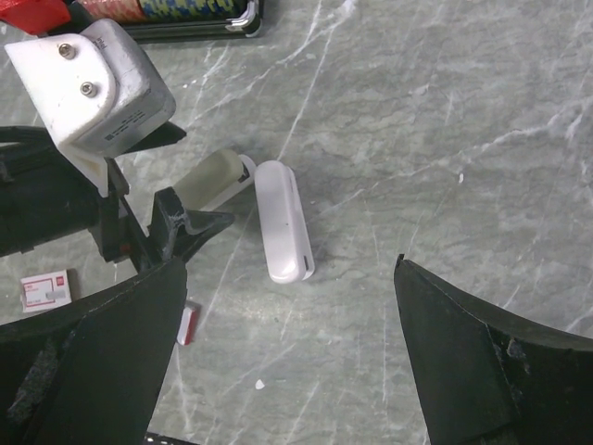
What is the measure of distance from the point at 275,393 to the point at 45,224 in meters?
0.25

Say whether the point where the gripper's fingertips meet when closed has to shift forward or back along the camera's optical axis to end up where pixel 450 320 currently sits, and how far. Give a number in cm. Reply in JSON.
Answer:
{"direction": "back", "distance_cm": 5.7}

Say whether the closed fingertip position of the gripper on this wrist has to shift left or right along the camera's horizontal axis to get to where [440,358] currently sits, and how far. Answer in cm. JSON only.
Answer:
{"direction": "right", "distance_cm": 4.3}

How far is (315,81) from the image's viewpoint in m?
0.34

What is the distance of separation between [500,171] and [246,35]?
258 millimetres

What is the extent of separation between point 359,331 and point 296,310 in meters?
0.06

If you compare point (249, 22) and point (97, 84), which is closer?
point (97, 84)

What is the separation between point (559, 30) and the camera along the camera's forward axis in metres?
0.29

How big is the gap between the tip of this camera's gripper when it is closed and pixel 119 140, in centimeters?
9.6

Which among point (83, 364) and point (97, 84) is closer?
point (83, 364)

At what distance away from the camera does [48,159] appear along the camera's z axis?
194 mm

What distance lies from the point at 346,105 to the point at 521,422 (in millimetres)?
300

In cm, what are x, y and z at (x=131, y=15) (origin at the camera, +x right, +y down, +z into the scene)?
(-16.4, -19.6, 34.4)

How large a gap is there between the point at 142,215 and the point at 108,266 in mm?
69

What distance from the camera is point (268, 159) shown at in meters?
0.35

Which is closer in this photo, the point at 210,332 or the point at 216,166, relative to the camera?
the point at 216,166

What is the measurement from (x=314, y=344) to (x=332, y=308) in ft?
0.12

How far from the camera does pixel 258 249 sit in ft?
1.15

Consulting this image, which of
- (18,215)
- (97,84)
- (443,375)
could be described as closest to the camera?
(443,375)

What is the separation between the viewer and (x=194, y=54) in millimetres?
367

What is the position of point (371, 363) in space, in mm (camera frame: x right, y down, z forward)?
(60, 128, 323)

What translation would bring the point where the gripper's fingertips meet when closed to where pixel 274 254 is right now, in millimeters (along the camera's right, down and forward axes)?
(-18, 9, 145)

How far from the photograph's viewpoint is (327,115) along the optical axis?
0.33 metres

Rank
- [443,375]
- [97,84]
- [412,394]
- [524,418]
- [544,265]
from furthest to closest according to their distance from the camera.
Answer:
[412,394] → [544,265] → [97,84] → [443,375] → [524,418]

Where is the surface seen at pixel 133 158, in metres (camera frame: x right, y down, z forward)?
(-0.180, -0.065, 0.384)

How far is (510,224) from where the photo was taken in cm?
29.7

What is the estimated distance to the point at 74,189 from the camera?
19.9 cm
